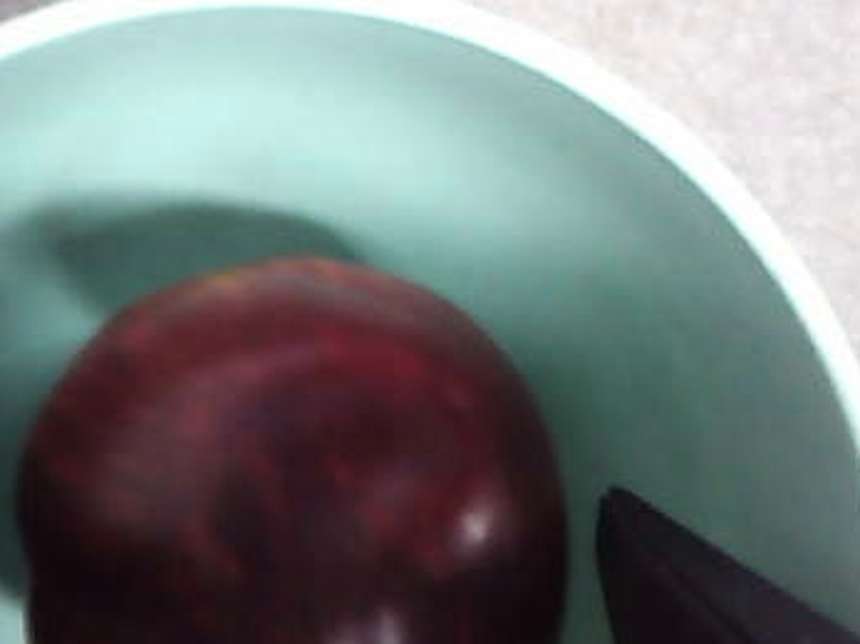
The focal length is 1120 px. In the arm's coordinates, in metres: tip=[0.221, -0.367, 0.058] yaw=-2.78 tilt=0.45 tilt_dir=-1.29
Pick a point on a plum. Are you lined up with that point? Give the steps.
Plum: pixel (298, 548)
Spot straight below the gripper: (303, 526)
Gap right in the image ≈ -0.002 m
Gap up in the image ≈ 0.002 m
Image right, in the arm's axes = (cos(yaw), sin(yaw)) = (cos(-2.78), sin(-2.78)) = (-0.935, -0.354)
Image up, in the arm's axes = (-sin(yaw), cos(yaw)) = (0.354, -0.935)
Move = gap right × image right + gap up × image up = -0.002 × (-0.935, -0.354) + 0.002 × (0.354, -0.935) = (0.003, -0.001) m
Goal = tip + move = (0.221, -0.367) + (0.003, -0.001) = (0.224, -0.368) m
Length of the move = √(0.003² + (-0.001)²) = 0.003 m
Lined up (within 0.02 m)? 0.003 < 0.02, so yes
